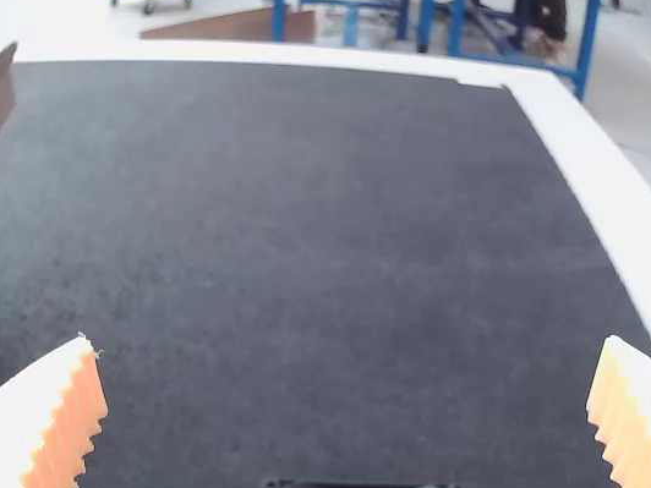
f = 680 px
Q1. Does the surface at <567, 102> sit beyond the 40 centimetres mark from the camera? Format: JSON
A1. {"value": true}

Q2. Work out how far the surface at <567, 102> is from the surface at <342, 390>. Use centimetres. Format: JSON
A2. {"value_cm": 73}

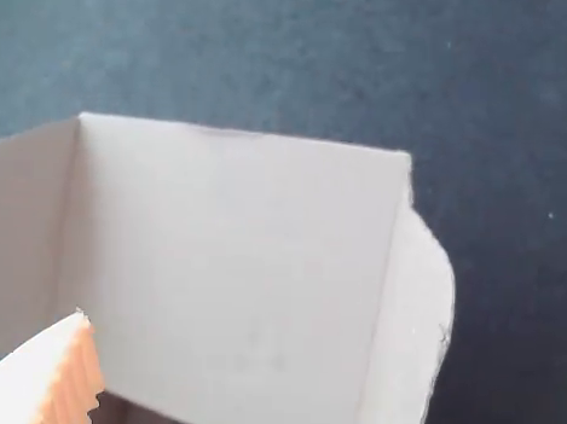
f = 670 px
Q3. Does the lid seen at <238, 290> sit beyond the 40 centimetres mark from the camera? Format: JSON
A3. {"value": false}

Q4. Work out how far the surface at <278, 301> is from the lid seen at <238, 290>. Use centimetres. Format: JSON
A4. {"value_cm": 2}

